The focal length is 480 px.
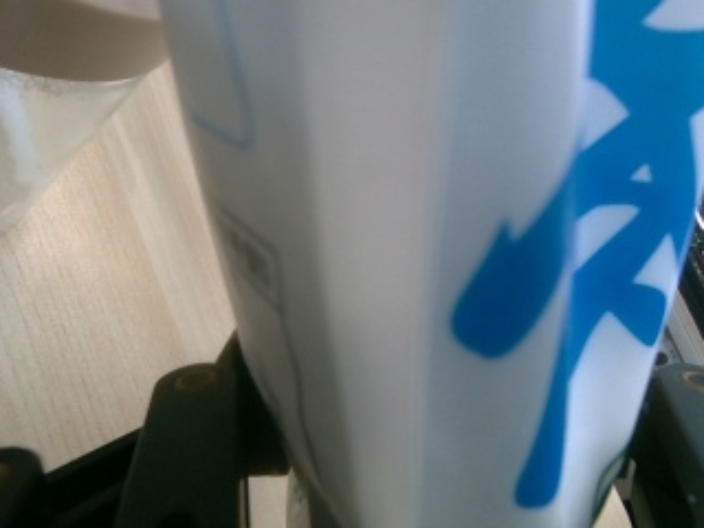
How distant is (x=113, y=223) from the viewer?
16.1 cm

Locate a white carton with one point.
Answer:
(392, 221)

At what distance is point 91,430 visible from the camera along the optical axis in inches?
5.15

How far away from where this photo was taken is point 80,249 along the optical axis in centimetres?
14.9

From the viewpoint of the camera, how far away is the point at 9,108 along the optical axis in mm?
77

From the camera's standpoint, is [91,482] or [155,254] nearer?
[91,482]

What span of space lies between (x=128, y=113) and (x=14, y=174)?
92 mm

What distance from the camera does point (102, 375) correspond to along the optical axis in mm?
139

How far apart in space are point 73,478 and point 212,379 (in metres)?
0.021

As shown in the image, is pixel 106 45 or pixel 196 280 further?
pixel 196 280

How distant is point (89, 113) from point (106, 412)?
0.279 ft

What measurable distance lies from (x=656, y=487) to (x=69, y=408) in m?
0.134

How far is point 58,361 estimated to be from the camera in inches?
5.18

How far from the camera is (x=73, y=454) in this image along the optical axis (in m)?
0.126

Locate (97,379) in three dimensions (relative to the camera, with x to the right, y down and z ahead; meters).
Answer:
(-0.071, 0.033, 0.137)

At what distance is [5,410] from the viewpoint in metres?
0.119

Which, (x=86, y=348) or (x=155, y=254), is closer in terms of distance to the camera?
(x=86, y=348)

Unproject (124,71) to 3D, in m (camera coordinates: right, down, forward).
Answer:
(-0.037, -0.031, 0.079)

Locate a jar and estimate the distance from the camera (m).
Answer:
[5, 100], 0.075 m
